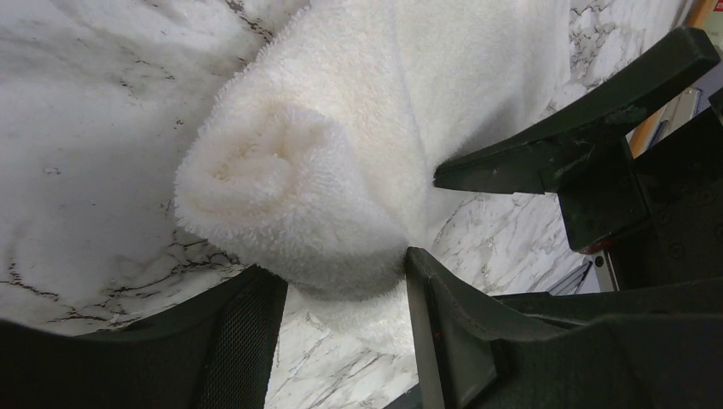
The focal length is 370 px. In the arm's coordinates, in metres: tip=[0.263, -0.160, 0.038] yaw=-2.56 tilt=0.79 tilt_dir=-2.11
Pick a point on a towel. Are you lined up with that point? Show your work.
Towel: at (387, 83)
Spot straight below the gripper: (346, 255)
Offset right in the picture ≈ 0.030 m
Offset up in the picture ≈ 0.062 m
Picture right, in the arm's axes = (cos(yaw), sin(yaw)) = (cos(-2.56), sin(-2.56)) = (-0.836, -0.549)
Picture up, in the arm's axes = (-sin(yaw), cos(yaw)) = (0.549, -0.836)
Move = offset right × picture right + offset up × picture up = 0.030 × (-0.836, -0.549) + 0.062 × (0.549, -0.836) = (0.009, -0.068) m
Goal = tip + move = (0.263, -0.160) + (0.009, -0.068) = (0.272, -0.228) m
Distance to move = √(0.009² + (-0.068)²) = 0.069 m
Lined up (within 0.02 m)? 0.069 ≥ 0.02, so no
